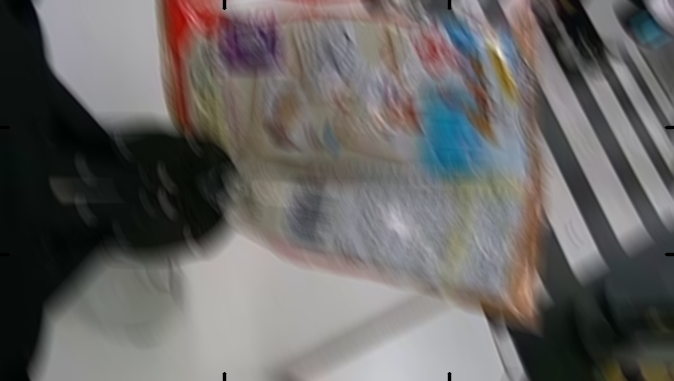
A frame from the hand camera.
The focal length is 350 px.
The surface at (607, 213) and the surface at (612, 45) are 1.47 meters apart.
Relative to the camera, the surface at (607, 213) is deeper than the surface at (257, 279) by 2.11 meters.
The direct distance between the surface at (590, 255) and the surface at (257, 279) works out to 2.42 meters.
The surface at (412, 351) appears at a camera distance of 0.36 meters.
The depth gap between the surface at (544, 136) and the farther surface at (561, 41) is 0.89 meters.
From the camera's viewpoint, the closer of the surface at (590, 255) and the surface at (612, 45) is the surface at (590, 255).
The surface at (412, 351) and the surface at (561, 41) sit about 3.86 meters from each other.
